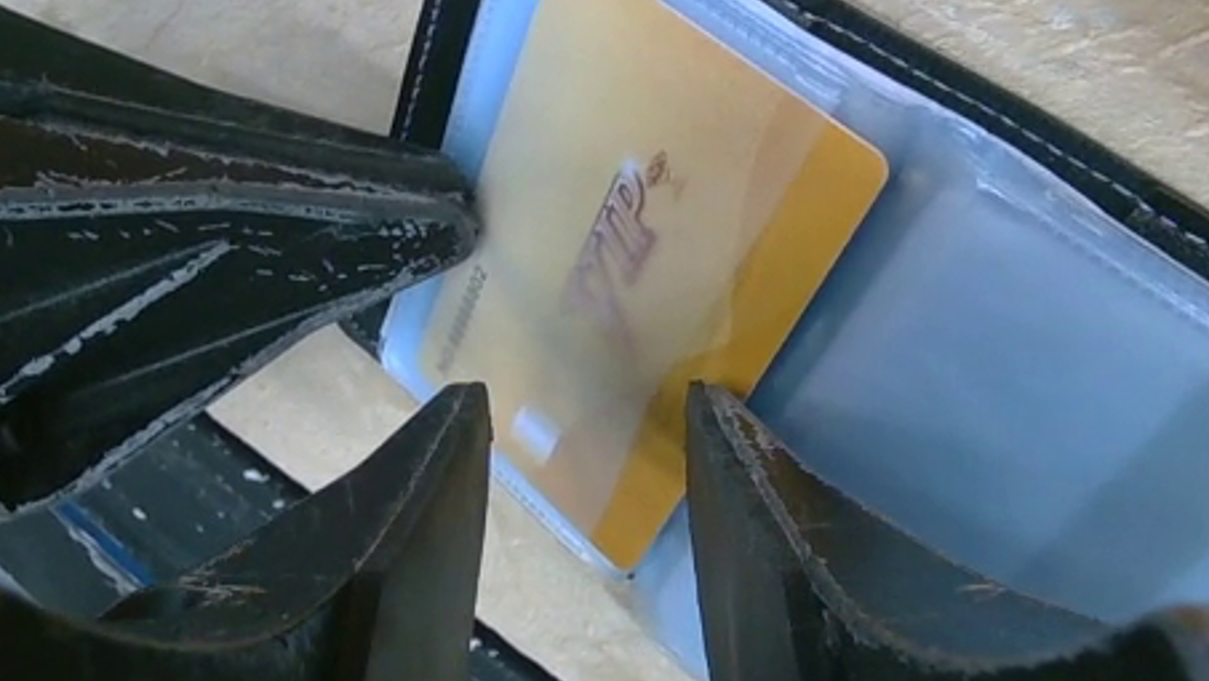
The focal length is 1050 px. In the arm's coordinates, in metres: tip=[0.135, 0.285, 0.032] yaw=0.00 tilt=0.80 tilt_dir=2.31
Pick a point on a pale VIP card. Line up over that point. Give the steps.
Pale VIP card: at (673, 201)
Spot straight below the gripper: (638, 376)
Error right in the picture ≈ 0.006 m
Error up in the picture ≈ 0.028 m
Picture right, in the arm's axes = (cos(yaw), sin(yaw)) = (cos(0.00), sin(0.00)) = (1.000, 0.000)
Picture up, in the arm's axes = (-sin(yaw), cos(yaw)) = (0.000, 1.000)
Move = error right × picture right + error up × picture up = 0.006 × (1.000, 0.000) + 0.028 × (0.000, 1.000) = (0.006, 0.028) m
New position = tip + move = (0.135, 0.285) + (0.006, 0.028) = (0.141, 0.313) m
Distance to move = √(0.006² + 0.028²) = 0.029 m
Lined up already (within 0.02 m)? 0.029 ≥ 0.02, so no
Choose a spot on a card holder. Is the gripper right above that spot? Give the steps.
Card holder: at (1108, 401)
Spot straight below the gripper: (638, 376)
Error right in the picture ≈ 0.065 m
Error up in the picture ≈ 0.012 m, after correcting for the viewing angle (in raw pixels, the point is below the landing spot)
Picture right, in the arm's axes = (cos(yaw), sin(yaw)) = (cos(0.00), sin(0.00)) = (1.000, 0.000)
Picture up, in the arm's axes = (-sin(yaw), cos(yaw)) = (0.000, 1.000)
Move = error right × picture right + error up × picture up = 0.065 × (1.000, 0.000) + 0.012 × (0.000, 1.000) = (0.065, 0.012) m
New position = tip + move = (0.135, 0.285) + (0.065, 0.012) = (0.200, 0.297) m
Distance to move = √(0.065² + 0.012²) = 0.066 m
Lined up (within 0.02 m)? 0.066 ≥ 0.02, so no
